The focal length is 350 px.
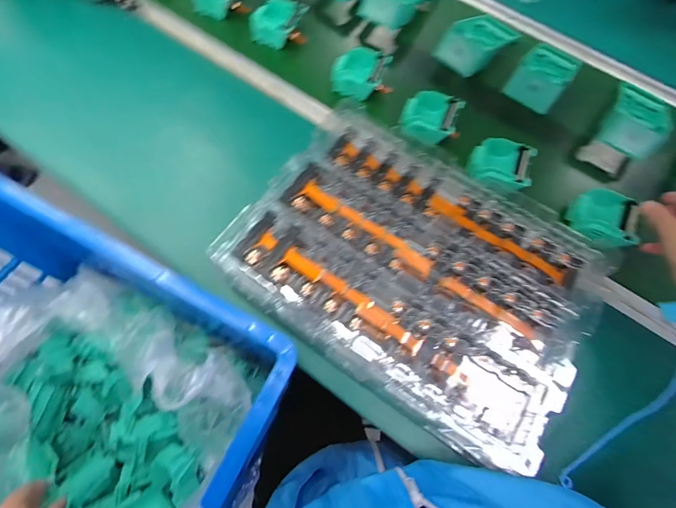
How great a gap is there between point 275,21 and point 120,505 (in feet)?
2.588

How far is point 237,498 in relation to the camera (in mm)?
654

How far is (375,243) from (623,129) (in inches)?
19.61

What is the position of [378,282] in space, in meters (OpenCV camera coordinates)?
(0.045, 0.031, 0.391)

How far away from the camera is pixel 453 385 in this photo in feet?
1.232

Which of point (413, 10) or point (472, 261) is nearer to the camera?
point (472, 261)

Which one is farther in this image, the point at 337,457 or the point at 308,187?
the point at 337,457

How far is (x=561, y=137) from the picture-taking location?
1.935ft

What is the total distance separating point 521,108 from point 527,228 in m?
0.293

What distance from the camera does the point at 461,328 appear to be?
37.5cm

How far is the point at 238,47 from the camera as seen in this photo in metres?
0.723

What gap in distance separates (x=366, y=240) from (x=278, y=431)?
39.3 cm

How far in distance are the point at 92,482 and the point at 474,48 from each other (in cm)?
97.8

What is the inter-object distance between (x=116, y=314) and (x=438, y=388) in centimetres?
48.5

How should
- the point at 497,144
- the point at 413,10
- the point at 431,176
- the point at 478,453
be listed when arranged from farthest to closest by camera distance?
the point at 413,10 > the point at 497,144 > the point at 431,176 > the point at 478,453

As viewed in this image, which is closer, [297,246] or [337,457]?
[297,246]

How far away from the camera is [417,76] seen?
661mm

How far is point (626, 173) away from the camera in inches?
23.33

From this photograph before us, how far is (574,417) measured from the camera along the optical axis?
424 millimetres

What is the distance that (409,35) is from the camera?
0.706 m

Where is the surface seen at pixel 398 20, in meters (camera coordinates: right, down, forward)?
(0.116, -0.450, 0.682)

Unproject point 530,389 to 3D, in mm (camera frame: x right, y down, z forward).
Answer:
(196, 137, 359)

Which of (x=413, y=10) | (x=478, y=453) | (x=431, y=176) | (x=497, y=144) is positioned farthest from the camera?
(x=413, y=10)
